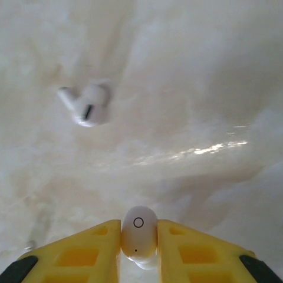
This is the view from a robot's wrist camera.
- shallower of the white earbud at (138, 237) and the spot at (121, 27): the white earbud at (138, 237)
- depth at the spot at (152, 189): 0.117 m
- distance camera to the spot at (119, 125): 0.123 m
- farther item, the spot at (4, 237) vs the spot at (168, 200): the spot at (4, 237)
